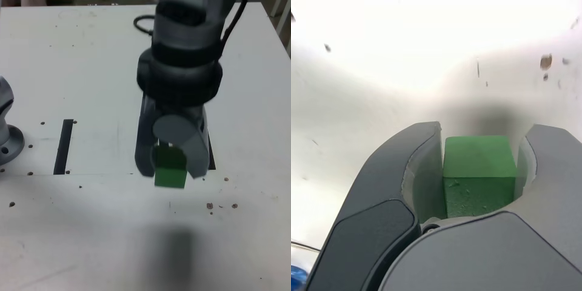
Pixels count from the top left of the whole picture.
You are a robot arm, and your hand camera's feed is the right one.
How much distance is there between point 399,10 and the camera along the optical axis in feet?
0.704

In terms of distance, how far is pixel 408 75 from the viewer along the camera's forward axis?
0.812 feet

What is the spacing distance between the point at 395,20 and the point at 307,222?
14.62 inches

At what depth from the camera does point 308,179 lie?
0.355m

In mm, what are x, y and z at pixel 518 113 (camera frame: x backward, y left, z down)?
(-254, -89, -34)

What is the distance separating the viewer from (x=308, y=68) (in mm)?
257

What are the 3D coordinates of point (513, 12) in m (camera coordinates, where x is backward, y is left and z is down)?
(-0.203, -0.067, -0.116)

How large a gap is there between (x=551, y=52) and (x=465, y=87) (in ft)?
0.282

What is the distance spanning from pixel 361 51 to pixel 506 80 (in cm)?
14.9

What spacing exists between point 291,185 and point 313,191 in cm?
3.5

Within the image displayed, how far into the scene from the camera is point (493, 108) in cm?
25.4

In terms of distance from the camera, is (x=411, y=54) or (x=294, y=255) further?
(x=294, y=255)

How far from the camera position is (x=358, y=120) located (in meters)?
0.285

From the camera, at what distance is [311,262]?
0.490m

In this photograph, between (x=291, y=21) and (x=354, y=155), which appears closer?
(x=291, y=21)

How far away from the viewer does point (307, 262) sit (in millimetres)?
494
